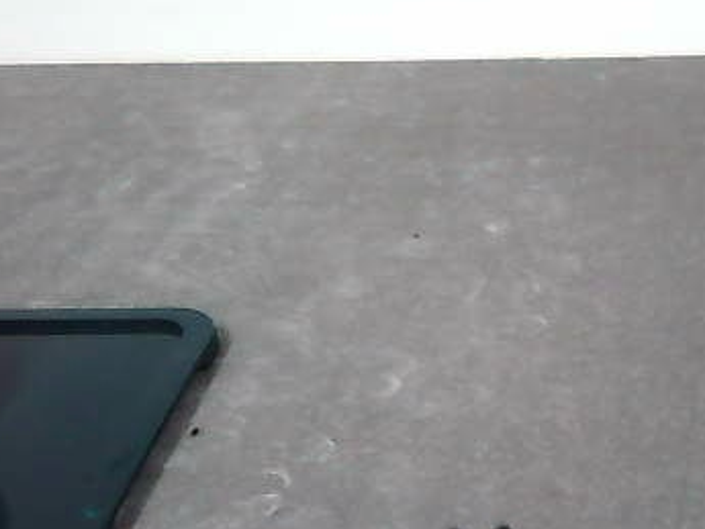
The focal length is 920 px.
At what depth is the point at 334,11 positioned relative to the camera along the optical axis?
698mm

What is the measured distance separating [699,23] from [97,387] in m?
0.49

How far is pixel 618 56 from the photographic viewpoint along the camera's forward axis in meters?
0.67

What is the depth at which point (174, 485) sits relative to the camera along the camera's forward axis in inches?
12.39

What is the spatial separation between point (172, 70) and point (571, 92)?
0.31 meters

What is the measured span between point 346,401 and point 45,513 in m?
0.11

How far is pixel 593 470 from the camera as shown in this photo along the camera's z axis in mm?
293

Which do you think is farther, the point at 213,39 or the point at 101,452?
the point at 213,39

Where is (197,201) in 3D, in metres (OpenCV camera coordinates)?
(-0.083, -0.034, 0.519)

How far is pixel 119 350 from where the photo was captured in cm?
38.8

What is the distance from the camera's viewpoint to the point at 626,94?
0.60 meters

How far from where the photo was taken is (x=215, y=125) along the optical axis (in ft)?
2.05

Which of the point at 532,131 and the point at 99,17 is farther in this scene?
the point at 99,17

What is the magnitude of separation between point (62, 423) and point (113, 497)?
0.06m

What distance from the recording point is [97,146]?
0.61 metres

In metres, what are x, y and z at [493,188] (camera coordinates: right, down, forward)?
(0.076, -0.041, 0.495)

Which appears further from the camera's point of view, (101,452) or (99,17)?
(99,17)
